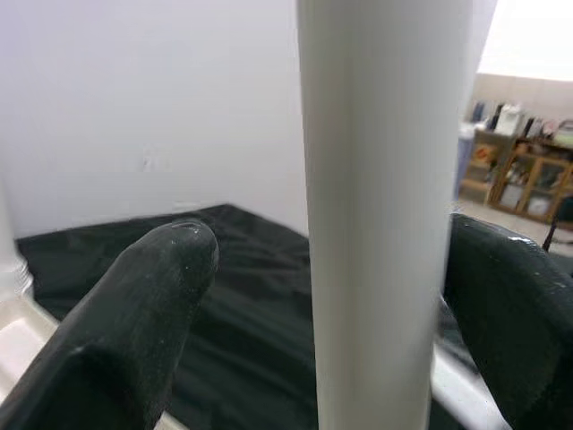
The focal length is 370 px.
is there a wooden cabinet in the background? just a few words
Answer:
yes, over on the right
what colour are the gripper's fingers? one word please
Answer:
black
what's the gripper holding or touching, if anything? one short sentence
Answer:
there's a smooth white cylindrical object between its fingers, but it's not clear if they're touching it.
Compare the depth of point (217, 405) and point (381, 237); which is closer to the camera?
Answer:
point (381, 237)
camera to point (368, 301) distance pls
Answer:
approx. 7.2 cm
